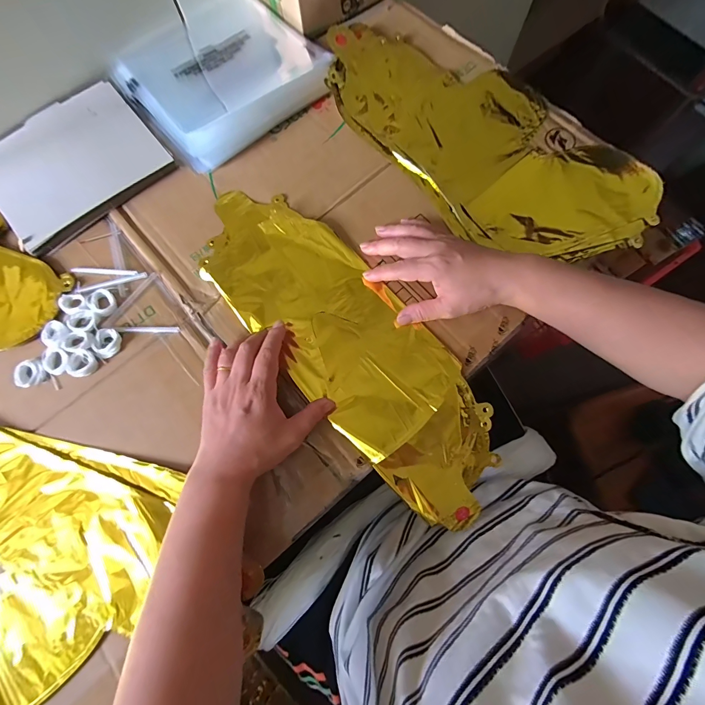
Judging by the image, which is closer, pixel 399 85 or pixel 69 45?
pixel 399 85

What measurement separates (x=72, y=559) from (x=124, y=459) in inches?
3.62

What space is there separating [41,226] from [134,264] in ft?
0.40

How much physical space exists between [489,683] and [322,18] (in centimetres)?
71.3

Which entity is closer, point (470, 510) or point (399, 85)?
point (470, 510)

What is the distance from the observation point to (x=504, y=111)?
0.44 metres

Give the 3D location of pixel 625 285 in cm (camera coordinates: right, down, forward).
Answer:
(24.0, -5.9, 29.9)

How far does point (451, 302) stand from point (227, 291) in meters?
0.24

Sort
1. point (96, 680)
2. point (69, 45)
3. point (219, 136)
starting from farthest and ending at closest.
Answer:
point (69, 45) → point (219, 136) → point (96, 680)

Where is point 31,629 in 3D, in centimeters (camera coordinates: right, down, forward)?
(-28.2, 24.3, 29.9)

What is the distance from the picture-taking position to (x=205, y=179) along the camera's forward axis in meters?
0.42

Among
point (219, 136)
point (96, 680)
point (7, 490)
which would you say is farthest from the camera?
point (219, 136)

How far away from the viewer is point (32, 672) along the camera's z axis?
0.29 m

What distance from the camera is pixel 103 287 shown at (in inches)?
15.03

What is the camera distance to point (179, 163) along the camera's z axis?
42.8 cm

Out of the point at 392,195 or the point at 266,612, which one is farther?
the point at 266,612

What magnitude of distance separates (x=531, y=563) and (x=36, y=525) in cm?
43.3

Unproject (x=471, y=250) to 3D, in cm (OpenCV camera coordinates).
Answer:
(11.7, -10.0, 33.3)

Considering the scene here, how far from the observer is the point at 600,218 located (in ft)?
1.29

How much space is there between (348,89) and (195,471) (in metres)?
0.49

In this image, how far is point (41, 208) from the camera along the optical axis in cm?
40.7

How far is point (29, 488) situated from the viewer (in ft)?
1.10

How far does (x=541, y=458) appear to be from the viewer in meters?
0.45
